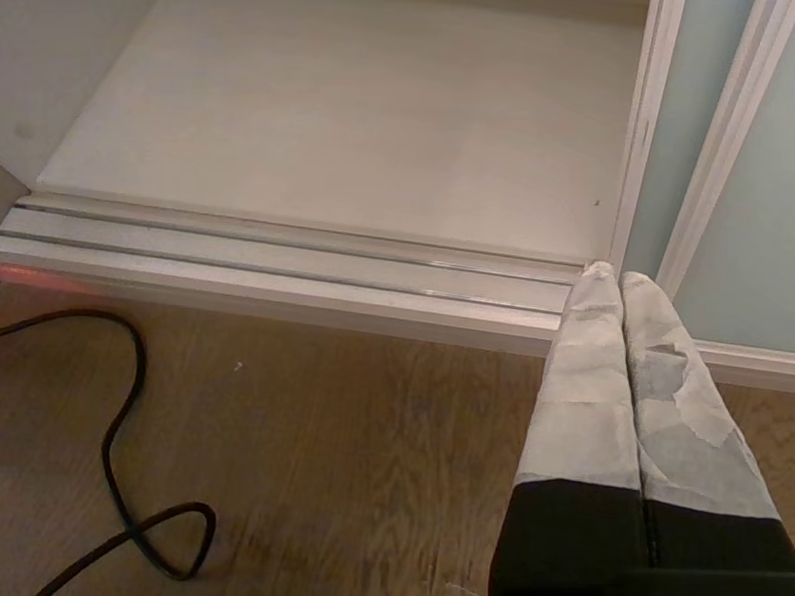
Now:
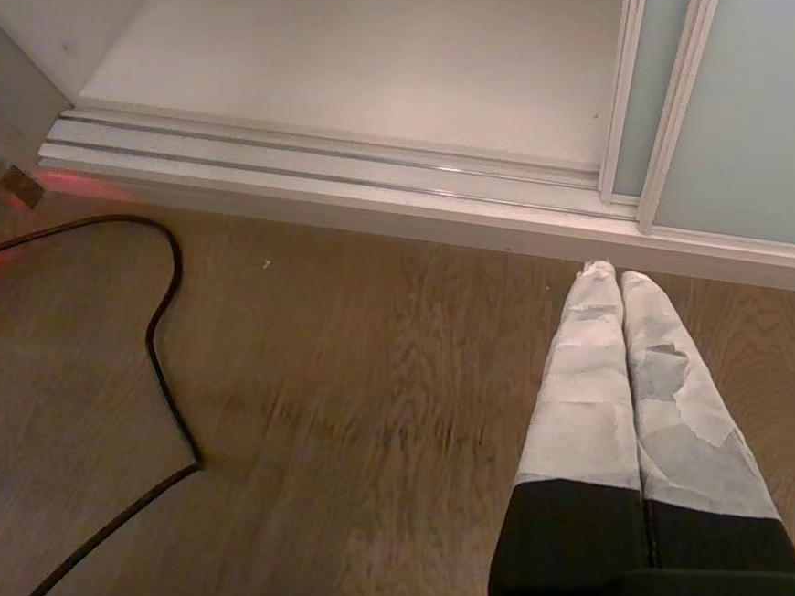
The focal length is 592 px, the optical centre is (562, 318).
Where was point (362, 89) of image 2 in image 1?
[344, 173]
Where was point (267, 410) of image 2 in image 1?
[235, 539]
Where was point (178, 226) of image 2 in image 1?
[144, 322]
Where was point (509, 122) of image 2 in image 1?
[503, 211]
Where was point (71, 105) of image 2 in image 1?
[28, 191]
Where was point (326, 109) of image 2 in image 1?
[305, 196]
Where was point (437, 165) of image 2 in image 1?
[424, 260]
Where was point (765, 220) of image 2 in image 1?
[782, 336]
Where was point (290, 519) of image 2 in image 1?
out of view
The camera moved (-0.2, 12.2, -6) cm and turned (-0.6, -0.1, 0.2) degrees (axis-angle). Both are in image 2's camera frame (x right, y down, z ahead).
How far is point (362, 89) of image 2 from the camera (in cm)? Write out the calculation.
Match in image 1: (344, 173)
Lens distortion: small
With the camera's turn undone = (344, 173) rotated by (0.6, 0.1, -0.2) degrees = (344, 167)
Parallax in y = 167 − 89 = 78 px
Pixels from centre = 167 − 318 = -151 px
Depth = (focal length × move down − pixels from centre × move ahead) / parallax = (592 × 12.2 − (-151) × (-6)) / 78 = (7222.4 − 906) / 78 = 6316.4 / 78 = 81.0 cm
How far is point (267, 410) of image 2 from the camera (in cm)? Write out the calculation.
Match in image 1: (235, 539)
Lens distortion: small
With the camera's turn undone = (235, 539) rotated by (0.6, 0.1, -0.2) degrees = (238, 533)
Parallax in y = 533 − 410 = 123 px
Pixels from centre = 533 − 318 = 215 px
Depth = (focal length × move down − pixels from centre × move ahead) / parallax = (592 × 12.2 − 215 × (-6)) / 123 = (7222.4 − (-1290)) / 123 = 8512.4 / 123 = 69.2 cm
